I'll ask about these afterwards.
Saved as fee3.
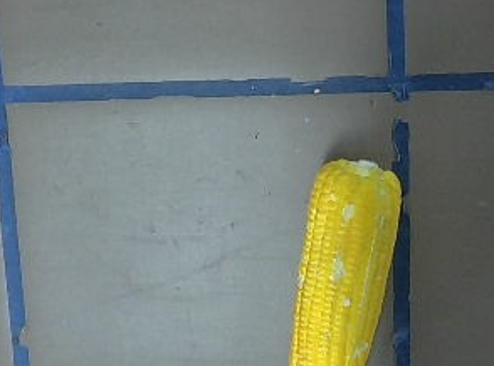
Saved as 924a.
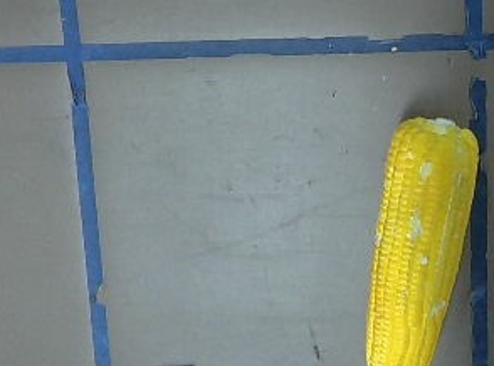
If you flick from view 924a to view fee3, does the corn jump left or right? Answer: Left
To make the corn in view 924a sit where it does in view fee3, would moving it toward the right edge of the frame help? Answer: No
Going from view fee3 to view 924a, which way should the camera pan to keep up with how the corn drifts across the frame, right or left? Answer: Right
